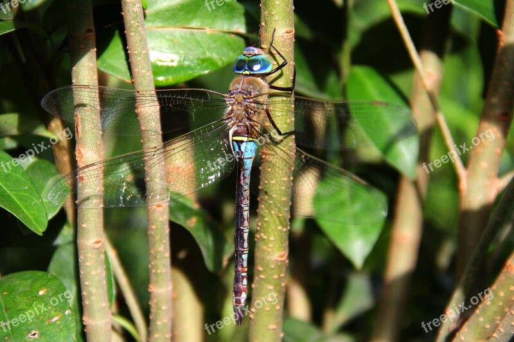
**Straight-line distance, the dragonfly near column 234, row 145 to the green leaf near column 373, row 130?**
That's roughly 3.7 centimetres.

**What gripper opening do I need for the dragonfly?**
Around 9.7 centimetres across.

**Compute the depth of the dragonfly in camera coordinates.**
It's about 21.9 centimetres away.

